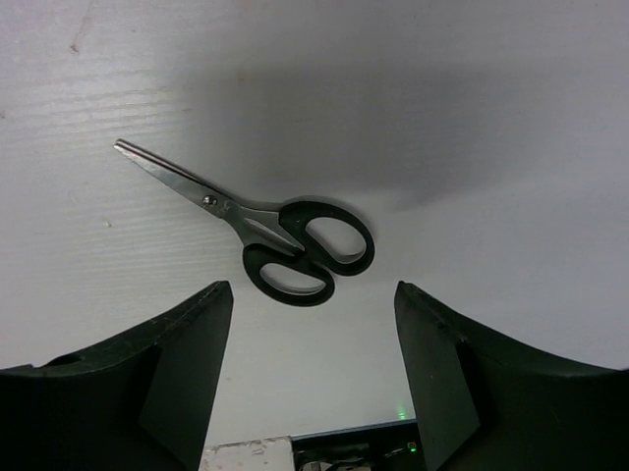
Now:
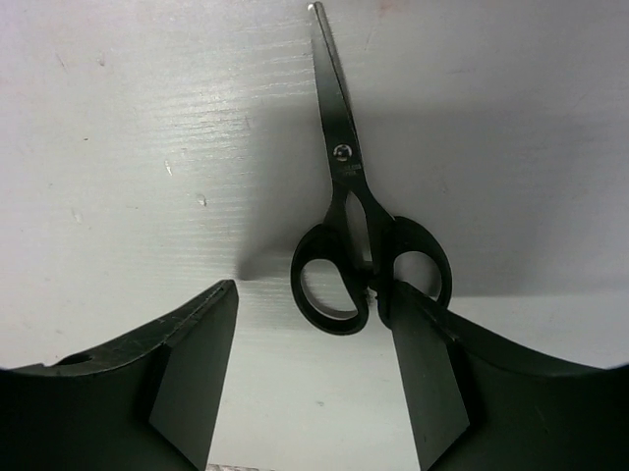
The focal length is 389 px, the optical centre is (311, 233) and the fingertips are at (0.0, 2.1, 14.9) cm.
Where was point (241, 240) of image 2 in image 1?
[145, 252]
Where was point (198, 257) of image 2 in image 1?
[105, 270]
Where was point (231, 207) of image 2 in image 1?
[133, 226]
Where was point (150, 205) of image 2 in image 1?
[57, 230]
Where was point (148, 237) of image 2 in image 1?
[56, 257]
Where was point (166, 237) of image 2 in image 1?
[74, 256]
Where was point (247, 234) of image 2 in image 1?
[151, 246]
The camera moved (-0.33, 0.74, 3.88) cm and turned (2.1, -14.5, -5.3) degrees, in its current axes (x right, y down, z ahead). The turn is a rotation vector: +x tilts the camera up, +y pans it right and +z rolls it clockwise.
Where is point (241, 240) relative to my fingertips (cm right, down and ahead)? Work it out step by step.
Same point in image 1: (145, 252)
Lens distortion: small
With the camera's turn undone = (145, 252) rotated by (-2.1, 14.5, 5.3) degrees = (250, 255)
Shift in y = 255 - 240 = 15 px
Pixels from centre = 255 - 233 = 22 px
Depth = (focal length × move down - pixels from centre × move ahead) / shift = (389 × 0.74 - 22 × 3.88) / 15 = (287.86 - 85.36) / 15 = 202.5 / 15 = 13.5 cm
Right of the camera = (x - centre x) × depth / focal length = (241 - 311) × 13.5 / 389 = -2.4 cm
Down from the camera = (y - centre y) × depth / focal length = (240 - 233) × 13.5 / 389 = 0.2 cm
From the fingertips = (right, down, depth) - fingertips = (-2.4, 0.2, 13.5) - (0.0, 2.1, 14.9) = (-2.4, -1.9, -1.4) cm
Between the fingers? no
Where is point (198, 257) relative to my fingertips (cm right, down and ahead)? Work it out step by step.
Same point in image 1: (105, 270)
Lens distortion: small, but the point shifts too little to triangulate reliably
Estimated depth ≈ 15.0 cm
Right of the camera = (x - centre x) × depth / focal length = (198 - 311) × 15.0 / 389 = -4.4 cm
Down from the camera = (y - centre y) × depth / focal length = (257 - 233) × 15.0 / 389 = 0.9 cm
From the fingertips = (right, down, depth) - fingertips = (-4.4, 0.9, 15.0) - (0.0, 2.1, 14.9) = (-4.4, -1.2, 0.1) cm
Between the fingers? maybe
